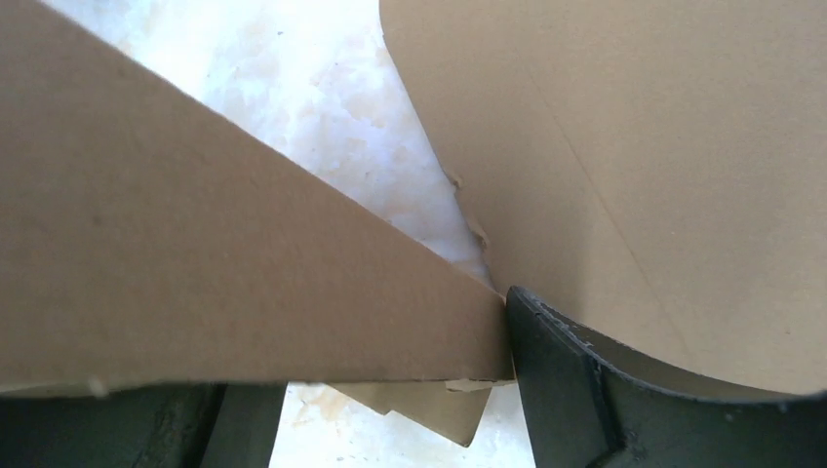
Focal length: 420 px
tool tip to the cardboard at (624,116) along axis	3.4 inches
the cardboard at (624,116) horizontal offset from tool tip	right by 4.0 inches
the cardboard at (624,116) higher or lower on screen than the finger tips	higher
